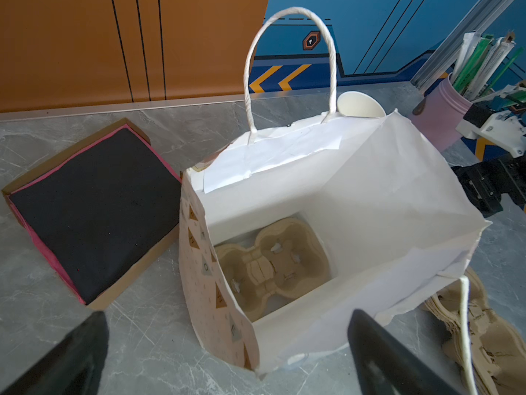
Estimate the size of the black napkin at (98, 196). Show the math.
Actual span ≈ 19.1 cm
Edges: (71, 158), (142, 256)
Span in pixels = √((142 - 71)² + (256 - 158)²) = 121 px
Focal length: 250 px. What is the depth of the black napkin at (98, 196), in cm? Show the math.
Depth = focal length · actual span / span in pixels = 250 · 19.1 / 121 = 39.5 cm
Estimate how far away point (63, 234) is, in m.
0.341
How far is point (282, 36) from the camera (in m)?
0.537
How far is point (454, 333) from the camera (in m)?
0.361
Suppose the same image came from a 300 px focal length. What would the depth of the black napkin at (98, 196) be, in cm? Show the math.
Depth = focal length · actual span / span in pixels = 300 · 19.1 / 121 = 47.4 cm
